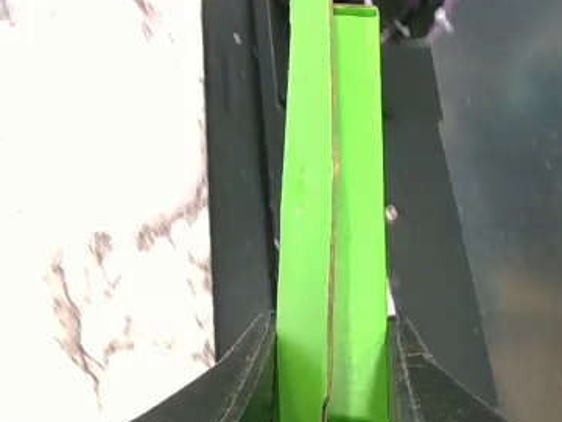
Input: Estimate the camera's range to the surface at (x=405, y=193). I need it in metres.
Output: Approximately 0.396 metres.
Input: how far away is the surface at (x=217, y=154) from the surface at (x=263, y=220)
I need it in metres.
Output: Looks like 0.053 metres.
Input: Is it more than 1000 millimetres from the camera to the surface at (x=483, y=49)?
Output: no
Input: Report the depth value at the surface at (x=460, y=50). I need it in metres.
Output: Close to 0.454 metres.
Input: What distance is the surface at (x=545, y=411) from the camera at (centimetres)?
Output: Looks like 34.1 centimetres.
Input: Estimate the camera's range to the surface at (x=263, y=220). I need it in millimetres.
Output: The surface at (x=263, y=220) sits about 387 millimetres away.
